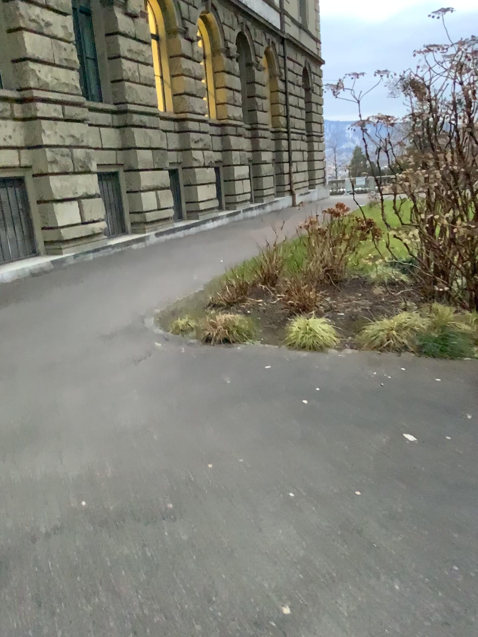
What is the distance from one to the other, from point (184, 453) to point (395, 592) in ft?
4.64

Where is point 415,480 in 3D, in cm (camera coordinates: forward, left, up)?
(264, -89, -84)

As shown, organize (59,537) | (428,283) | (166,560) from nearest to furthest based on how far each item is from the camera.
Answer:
(166,560)
(59,537)
(428,283)

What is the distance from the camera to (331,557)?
2166mm

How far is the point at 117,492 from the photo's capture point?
2.70 metres

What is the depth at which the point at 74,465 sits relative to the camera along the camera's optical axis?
9.84 feet

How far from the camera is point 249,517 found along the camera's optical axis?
8.02ft

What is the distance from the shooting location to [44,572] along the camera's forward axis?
2186mm

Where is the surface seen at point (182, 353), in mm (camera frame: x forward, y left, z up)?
(4742, 503, -375)

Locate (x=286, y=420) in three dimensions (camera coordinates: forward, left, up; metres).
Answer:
(3.35, -0.31, -0.69)

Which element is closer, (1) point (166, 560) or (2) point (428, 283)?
(1) point (166, 560)

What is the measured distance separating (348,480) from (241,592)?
884 millimetres

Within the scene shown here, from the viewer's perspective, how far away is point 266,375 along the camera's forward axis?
411 cm

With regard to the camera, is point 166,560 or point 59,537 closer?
point 166,560

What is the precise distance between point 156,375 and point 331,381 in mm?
1379

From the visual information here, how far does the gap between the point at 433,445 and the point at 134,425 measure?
1.82 m

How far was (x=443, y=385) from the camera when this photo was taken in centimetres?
371

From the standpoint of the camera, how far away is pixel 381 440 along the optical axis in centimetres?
304

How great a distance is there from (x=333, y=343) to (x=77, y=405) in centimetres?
219

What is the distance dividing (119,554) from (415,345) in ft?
9.87

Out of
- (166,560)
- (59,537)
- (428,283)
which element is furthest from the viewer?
(428,283)

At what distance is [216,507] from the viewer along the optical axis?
8.31 ft
